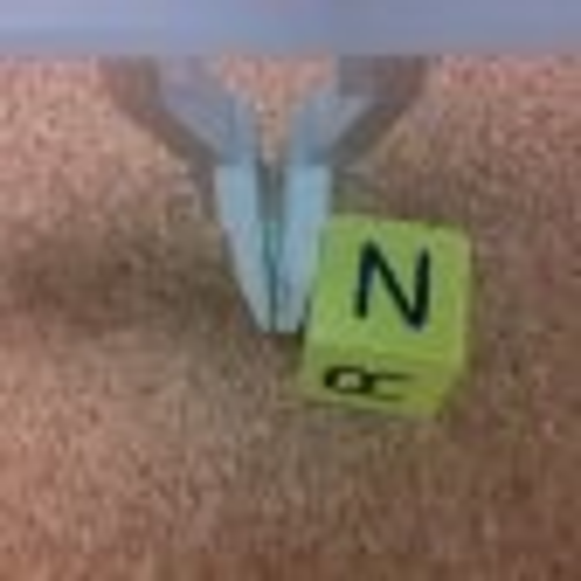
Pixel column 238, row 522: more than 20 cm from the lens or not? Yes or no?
no
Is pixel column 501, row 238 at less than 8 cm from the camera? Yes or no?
no
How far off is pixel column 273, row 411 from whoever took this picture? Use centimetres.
17.8 cm
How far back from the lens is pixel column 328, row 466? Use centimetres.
17.2 cm
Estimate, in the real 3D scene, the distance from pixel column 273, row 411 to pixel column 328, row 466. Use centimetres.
1.9 cm
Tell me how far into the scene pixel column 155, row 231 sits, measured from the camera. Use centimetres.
20.3 cm
